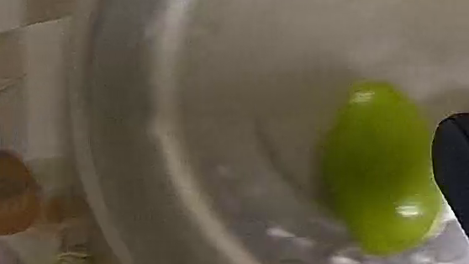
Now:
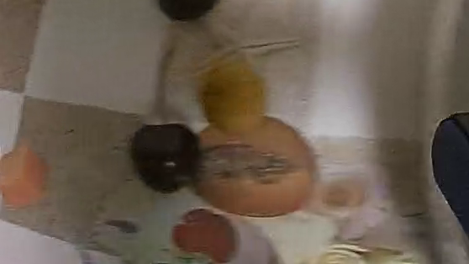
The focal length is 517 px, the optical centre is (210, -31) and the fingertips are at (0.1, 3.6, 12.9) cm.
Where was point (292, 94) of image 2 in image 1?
[13, 128]
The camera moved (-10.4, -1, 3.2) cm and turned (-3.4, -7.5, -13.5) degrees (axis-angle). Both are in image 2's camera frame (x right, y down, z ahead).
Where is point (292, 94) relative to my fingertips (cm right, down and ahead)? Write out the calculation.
In image 1: (13, 128)
Lens distortion: too large to triangulate
Depth ~ 19.4 cm
Right of the camera = (x - centre x) * depth / focal length = (292 - 210) * 19.4 / 517 = 3.1 cm
Down from the camera = (y - centre y) * depth / focal length = (94 - (-31)) * 19.4 / 517 = 4.7 cm
From the fingertips = (right, down, depth) - fingertips = (3.1, 4.7, 19.4) - (0.1, 3.6, 12.9) = (3.0, 1.1, 6.5) cm
Between the fingers? no
